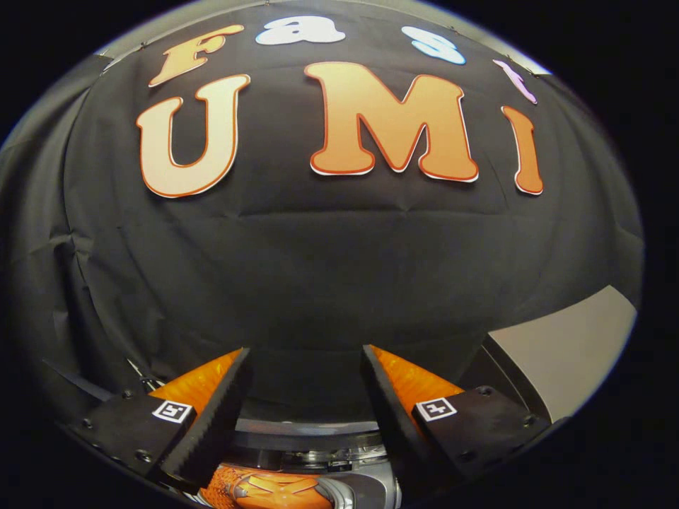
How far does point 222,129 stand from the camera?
37.0 centimetres

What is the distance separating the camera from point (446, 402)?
71mm

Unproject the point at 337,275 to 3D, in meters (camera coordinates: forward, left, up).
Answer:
(0.475, 0.005, -0.049)

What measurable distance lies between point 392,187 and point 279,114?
0.924 ft

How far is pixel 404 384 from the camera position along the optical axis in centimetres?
9.8

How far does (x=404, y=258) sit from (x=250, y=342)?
0.441 meters

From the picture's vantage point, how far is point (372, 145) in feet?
1.324

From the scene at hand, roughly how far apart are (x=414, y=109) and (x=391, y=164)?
172mm

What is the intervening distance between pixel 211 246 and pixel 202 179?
0.556 ft

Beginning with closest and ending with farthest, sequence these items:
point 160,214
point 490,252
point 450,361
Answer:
point 160,214
point 490,252
point 450,361

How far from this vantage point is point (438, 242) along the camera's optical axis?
468 millimetres

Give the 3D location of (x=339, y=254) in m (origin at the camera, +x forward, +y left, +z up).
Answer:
(0.463, 0.000, -0.001)

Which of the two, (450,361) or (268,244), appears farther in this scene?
(450,361)

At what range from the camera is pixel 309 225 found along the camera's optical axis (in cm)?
44.2

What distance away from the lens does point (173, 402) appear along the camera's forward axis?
2.28 inches

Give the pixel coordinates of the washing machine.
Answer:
[310, 431]

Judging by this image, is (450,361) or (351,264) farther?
(450,361)

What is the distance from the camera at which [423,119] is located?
0.393 meters
